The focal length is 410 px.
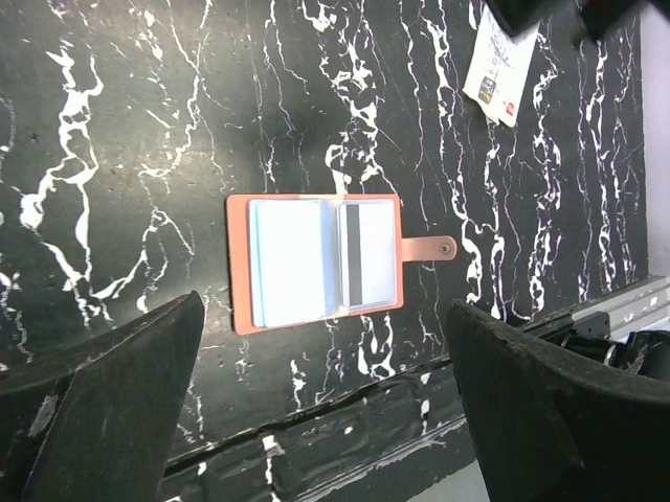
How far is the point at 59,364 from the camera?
0.275 feet

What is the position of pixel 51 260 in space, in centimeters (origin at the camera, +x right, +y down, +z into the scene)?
(-17.1, 0.4, 25.1)

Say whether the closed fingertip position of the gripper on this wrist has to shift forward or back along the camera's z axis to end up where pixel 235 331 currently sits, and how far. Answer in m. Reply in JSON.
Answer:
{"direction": "forward", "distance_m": 0.161}

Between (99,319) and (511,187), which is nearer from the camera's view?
(99,319)

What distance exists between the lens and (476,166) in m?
0.428

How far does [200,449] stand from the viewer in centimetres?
30.3

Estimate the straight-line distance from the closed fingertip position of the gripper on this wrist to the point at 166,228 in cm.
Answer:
17.7

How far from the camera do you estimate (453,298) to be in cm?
42.0

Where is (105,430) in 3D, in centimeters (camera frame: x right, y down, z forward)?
(-4.7, 3.7, 8.6)

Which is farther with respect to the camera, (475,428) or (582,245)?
(582,245)

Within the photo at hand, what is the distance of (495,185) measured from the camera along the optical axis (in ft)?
1.457

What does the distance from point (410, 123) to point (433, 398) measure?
0.893 feet

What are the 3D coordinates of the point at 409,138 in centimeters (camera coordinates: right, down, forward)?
(7.7, -10.8, 38.3)

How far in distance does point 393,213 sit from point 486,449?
27.2 cm

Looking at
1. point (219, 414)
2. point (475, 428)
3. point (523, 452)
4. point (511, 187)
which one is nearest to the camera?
point (523, 452)

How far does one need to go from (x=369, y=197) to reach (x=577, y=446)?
0.986ft

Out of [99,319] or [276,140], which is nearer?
[99,319]

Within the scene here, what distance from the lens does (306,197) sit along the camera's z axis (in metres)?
0.330

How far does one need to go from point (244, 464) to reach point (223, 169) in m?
0.229

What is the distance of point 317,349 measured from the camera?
34.5cm

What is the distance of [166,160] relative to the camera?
281mm

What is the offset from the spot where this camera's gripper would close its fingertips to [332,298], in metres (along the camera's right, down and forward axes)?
(0.006, 0.018, 0.191)

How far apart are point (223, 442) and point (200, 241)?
0.509ft

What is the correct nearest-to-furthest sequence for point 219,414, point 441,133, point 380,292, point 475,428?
point 475,428 < point 219,414 < point 380,292 < point 441,133

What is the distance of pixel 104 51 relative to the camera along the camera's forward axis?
0.260 m

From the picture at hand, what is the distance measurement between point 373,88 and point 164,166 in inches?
7.58

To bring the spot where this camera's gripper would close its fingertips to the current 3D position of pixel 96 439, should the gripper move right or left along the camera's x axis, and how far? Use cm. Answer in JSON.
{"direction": "left", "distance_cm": 4.5}
